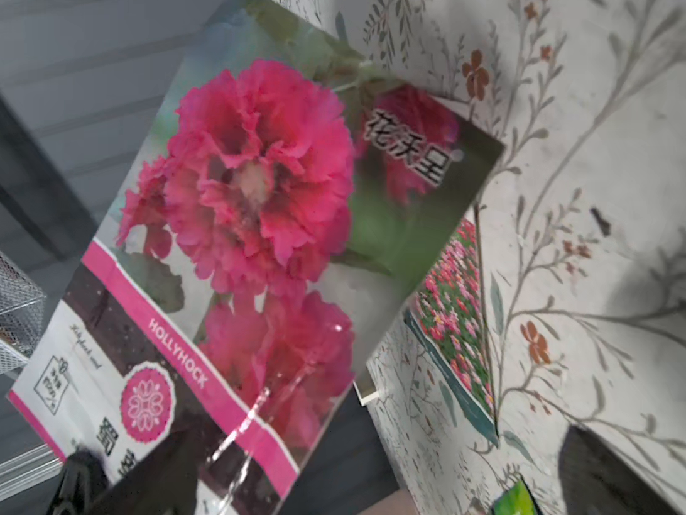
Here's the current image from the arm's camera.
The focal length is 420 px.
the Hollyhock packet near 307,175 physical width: 15.4 cm
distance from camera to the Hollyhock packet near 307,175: 12.7 cm
